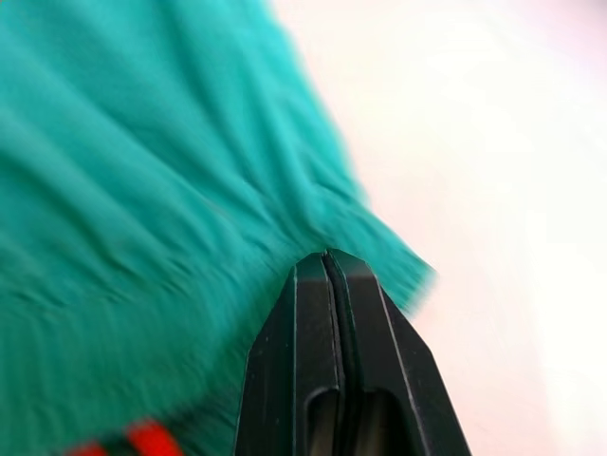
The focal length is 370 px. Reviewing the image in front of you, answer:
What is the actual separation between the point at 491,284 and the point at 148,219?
100mm

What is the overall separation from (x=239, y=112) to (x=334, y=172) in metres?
0.031

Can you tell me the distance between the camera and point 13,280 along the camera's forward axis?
75 millimetres

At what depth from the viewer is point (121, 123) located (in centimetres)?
9.0

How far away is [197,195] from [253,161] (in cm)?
1.8

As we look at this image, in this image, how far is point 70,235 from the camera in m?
0.080

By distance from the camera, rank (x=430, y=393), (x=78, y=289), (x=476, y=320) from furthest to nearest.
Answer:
(x=476, y=320), (x=78, y=289), (x=430, y=393)

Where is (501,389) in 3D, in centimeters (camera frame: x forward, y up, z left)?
(10.1, -4.4, -5.4)

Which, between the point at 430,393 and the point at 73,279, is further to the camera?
the point at 73,279

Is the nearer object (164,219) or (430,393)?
(430,393)

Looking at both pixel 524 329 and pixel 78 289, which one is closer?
pixel 78 289

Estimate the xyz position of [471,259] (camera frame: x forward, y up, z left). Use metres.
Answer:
(0.113, -0.010, -0.052)

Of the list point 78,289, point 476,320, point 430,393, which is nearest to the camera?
point 430,393

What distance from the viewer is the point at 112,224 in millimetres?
82

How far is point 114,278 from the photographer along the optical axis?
0.265 ft

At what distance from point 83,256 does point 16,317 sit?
1.7 centimetres

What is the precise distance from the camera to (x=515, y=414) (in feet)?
0.325

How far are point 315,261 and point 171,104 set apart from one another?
5.4cm

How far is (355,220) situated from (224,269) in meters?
0.037

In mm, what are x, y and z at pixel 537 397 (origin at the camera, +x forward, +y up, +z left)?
(103, -48, -66)

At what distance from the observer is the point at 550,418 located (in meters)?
0.102

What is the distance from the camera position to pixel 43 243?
7.8 cm

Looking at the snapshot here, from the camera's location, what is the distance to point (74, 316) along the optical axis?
7.7 cm
